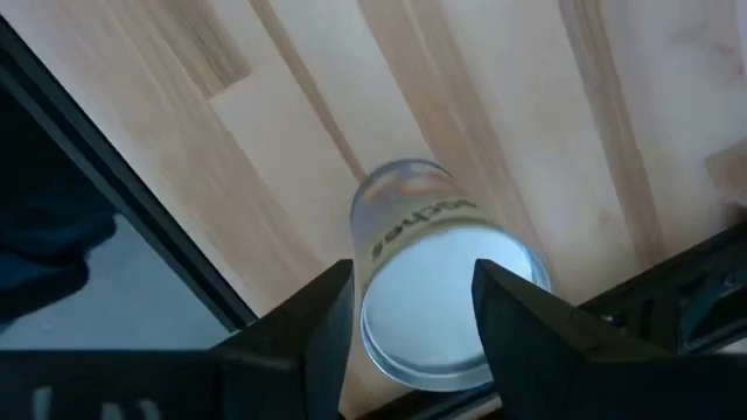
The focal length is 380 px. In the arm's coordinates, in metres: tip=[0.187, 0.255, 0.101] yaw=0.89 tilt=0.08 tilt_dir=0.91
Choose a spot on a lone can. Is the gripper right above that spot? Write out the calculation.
Lone can: pixel (434, 278)
Going straight down, the gripper lands at: (410, 258)
Gap right in the picture ≈ 0.008 m
Gap up in the picture ≈ -0.008 m
Picture right, in the arm's axes = (cos(yaw), sin(yaw)) = (cos(0.89), sin(0.89)) = (0.629, 0.777)
Picture up, in the arm's axes = (-sin(yaw), cos(yaw)) = (-0.777, 0.629)
Move = gap right × picture right + gap up × picture up = 0.008 × (0.629, 0.777) + (-0.008) × (-0.777, 0.629) = (0.011, 0.001) m
Goal = tip + move = (0.187, 0.255) + (0.011, 0.001) = (0.198, 0.256) m
Distance to move = √(0.011² + 0.001²) = 0.011 m
Lined up (within 0.02 m)? 0.011 < 0.02, so yes
